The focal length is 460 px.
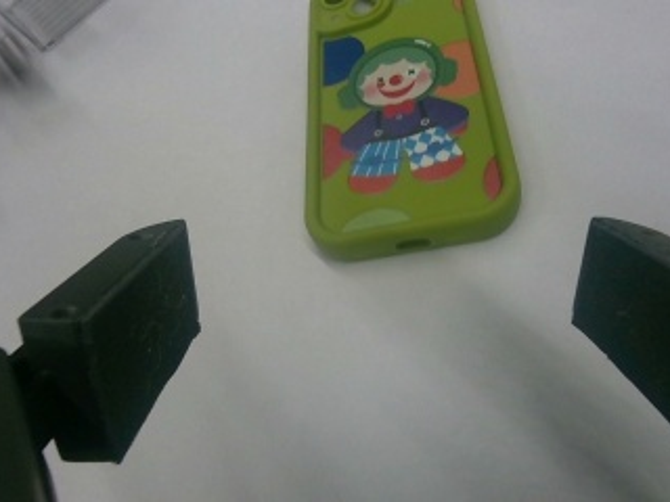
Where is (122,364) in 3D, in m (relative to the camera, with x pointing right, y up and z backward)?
(-0.033, -0.018, -0.072)

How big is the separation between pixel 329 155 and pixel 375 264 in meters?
0.05

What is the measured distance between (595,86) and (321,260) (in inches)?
4.74

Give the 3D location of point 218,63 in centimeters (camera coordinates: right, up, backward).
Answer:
(-6.2, 10.1, -24.7)

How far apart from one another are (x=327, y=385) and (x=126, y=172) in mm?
157

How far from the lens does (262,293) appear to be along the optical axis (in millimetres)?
173

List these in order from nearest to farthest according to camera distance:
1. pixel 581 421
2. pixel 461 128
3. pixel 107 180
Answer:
1. pixel 581 421
2. pixel 461 128
3. pixel 107 180

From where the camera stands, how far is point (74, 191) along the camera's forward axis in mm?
241

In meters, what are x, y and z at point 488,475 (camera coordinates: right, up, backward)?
(0.042, -0.061, -0.122)

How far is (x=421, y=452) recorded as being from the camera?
13.0 cm

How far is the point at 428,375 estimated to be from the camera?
0.14 meters

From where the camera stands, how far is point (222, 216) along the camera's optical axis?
0.648 feet

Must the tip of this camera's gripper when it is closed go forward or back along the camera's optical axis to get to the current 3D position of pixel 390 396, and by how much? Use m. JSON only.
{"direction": "forward", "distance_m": 0.029}

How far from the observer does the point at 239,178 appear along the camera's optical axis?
0.20 metres

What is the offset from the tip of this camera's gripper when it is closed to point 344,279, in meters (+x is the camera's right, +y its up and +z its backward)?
(-0.010, -0.004, -0.053)

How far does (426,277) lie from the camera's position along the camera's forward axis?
0.15m

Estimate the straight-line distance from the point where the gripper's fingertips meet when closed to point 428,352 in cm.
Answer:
4.3

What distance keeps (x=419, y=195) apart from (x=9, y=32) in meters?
0.37

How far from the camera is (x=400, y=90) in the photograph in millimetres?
180

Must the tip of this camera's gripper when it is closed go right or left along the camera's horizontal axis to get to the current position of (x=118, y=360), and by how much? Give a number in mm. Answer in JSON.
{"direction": "left", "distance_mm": 47}

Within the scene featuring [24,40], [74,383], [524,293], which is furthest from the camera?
[24,40]

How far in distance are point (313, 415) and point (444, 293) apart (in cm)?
5.8

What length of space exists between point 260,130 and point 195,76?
6.7 centimetres

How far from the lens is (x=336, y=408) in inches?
5.70

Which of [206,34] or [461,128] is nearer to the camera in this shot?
[461,128]

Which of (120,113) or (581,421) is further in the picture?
(120,113)

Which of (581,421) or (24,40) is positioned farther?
(24,40)
